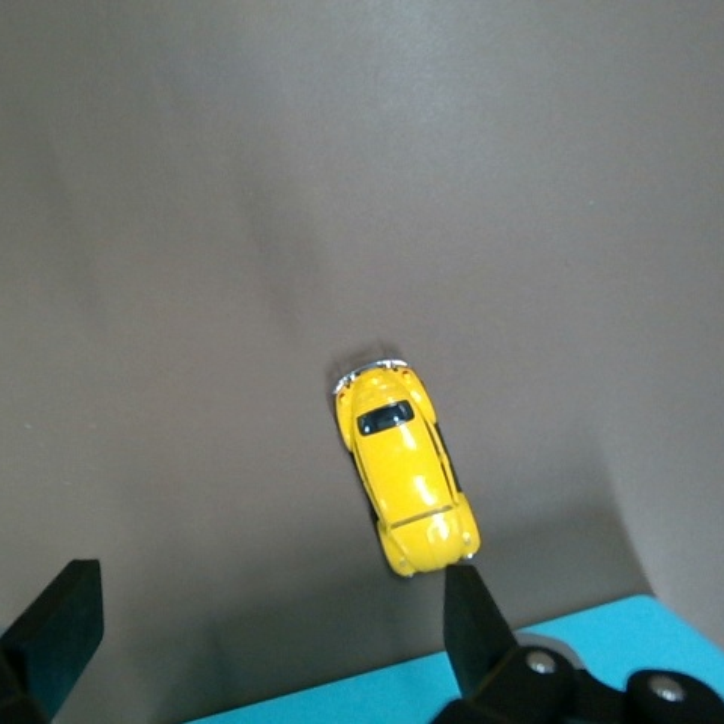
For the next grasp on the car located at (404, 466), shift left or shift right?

Right

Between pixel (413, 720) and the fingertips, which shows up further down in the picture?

Pixel (413, 720)

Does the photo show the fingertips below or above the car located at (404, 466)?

Below

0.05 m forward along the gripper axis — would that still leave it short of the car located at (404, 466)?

Yes

